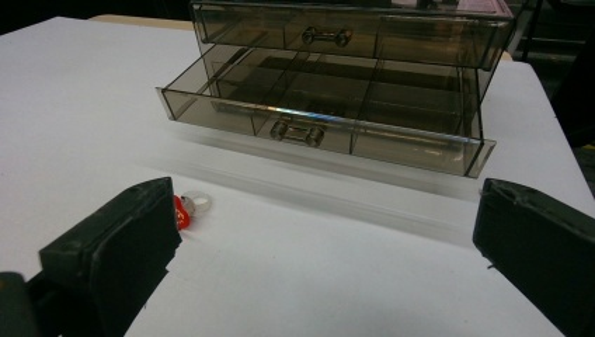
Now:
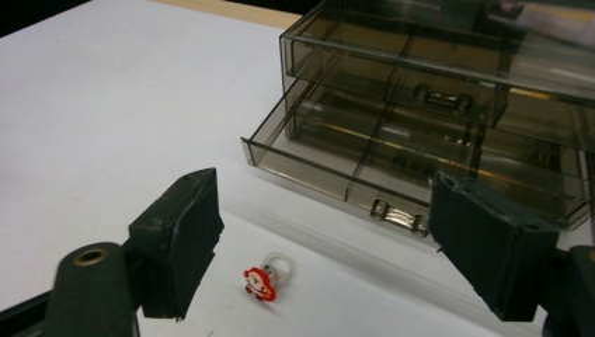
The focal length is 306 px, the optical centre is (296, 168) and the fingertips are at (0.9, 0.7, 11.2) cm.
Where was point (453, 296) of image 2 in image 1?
[359, 208]
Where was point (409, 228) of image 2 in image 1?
[303, 140]
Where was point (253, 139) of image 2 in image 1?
[169, 87]
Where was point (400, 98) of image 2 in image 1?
[296, 44]
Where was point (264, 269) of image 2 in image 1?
[179, 199]
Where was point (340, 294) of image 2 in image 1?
[254, 217]
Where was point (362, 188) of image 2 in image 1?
[266, 118]
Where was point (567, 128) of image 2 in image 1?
[447, 48]
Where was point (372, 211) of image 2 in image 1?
[271, 130]
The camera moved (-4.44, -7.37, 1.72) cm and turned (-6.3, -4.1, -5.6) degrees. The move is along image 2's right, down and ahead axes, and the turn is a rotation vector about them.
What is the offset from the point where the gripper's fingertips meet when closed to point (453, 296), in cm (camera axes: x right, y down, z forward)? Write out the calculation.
In image 1: (359, 208)
Lens distortion: small
With the camera's turn undone = (359, 208) rotated by (6.3, 4.1, 5.6) degrees = (379, 182)
Shift in y = 182 - 296 = -114 px
Pixels from centre = 182 - 168 = 14 px
Depth = (focal length * move down - pixels from centre * move ahead) / shift = (306 * (-7.37) - 14 * 1.72) / (-114) = (-2255.22 - 24.08) / (-114) = -2279.3 / (-114) = 20.0 cm
Right of the camera ~ 10.4 cm
Down from the camera ~ 8.5 cm
From the fingertips = (right, down, depth) - fingertips = (10.4, 8.5, 20.0) - (0.9, 0.7, 11.2) = (9.5, 7.8, 8.8) cm
Between the fingers? no
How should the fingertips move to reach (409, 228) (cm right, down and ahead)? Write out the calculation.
In image 1: (303, 140)
Lens distortion: small
With the camera's turn undone = (303, 140) rotated by (6.3, 4.1, 5.6) degrees = (330, 107)
Shift in y = 107 - 228 = -121 px
Pixels from centre = 107 - 168 = -61 px
Depth = (focal length * move down - pixels from centre * move ahead) / shift = (306 * (-7.37) - (-61) * 1.72) / (-121) = (-2255.22 - (-104.92)) / (-121) = -2150.3 / (-121) = 17.8 cm
Right of the camera = (x - centre x) * depth / focal length = (409 - 296) * 17.8 / 306 = 6.6 cm
Down from the camera = (y - centre y) * depth / focal length = (228 - 168) * 17.8 / 306 = 3.5 cm
From the fingertips = (right, down, depth) - fingertips = (6.6, 3.5, 17.8) - (0.9, 0.7, 11.2) = (5.7, 2.8, 6.6) cm
Between the fingers? no
